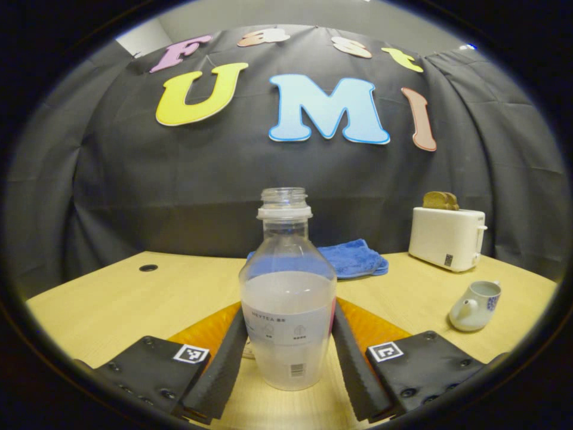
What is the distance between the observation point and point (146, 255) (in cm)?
55.2

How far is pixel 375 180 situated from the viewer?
53.9 centimetres

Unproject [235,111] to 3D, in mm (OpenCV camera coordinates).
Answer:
(-163, -377, 515)

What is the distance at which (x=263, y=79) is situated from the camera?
1.662ft

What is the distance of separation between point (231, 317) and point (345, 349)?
79 millimetres

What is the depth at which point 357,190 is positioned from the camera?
54.1 cm

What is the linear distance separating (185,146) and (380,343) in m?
0.68

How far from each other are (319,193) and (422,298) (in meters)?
0.41

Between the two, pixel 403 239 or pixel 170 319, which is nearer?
pixel 170 319

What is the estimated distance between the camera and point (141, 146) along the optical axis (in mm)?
509

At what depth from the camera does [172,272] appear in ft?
1.42

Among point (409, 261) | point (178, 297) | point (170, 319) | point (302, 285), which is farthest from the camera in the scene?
point (409, 261)

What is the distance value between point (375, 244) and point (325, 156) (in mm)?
353

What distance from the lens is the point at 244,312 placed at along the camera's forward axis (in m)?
0.11

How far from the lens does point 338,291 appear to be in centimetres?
35.7

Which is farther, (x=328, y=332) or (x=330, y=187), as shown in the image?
(x=330, y=187)

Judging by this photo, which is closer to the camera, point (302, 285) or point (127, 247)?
point (302, 285)

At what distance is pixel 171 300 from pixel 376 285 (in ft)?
1.43

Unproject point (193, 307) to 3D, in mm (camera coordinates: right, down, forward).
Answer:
(-171, 191, 281)

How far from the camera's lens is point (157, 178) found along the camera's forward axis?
1.727ft

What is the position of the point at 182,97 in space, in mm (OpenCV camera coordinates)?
(-386, -505, 502)

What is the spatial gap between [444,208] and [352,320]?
501 millimetres

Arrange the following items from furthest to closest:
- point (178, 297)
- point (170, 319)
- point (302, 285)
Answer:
point (178, 297)
point (170, 319)
point (302, 285)
